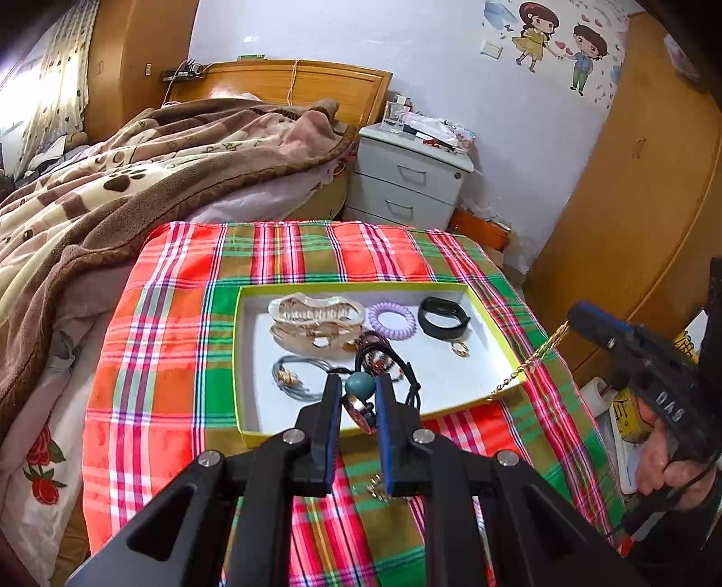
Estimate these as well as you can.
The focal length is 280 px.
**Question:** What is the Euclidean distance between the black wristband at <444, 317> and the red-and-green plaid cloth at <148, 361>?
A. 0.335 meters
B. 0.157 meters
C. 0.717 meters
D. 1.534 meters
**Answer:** A

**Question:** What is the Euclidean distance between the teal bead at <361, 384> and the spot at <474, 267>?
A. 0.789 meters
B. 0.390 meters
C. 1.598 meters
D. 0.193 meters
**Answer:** B

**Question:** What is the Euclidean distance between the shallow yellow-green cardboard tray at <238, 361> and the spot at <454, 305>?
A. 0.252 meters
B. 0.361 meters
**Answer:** A

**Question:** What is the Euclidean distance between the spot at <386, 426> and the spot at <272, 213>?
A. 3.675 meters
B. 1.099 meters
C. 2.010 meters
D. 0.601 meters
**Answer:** D

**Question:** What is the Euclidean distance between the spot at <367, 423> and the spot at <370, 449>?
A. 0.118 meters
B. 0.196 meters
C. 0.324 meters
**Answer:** A

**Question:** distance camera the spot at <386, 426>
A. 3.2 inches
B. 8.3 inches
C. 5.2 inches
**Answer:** A

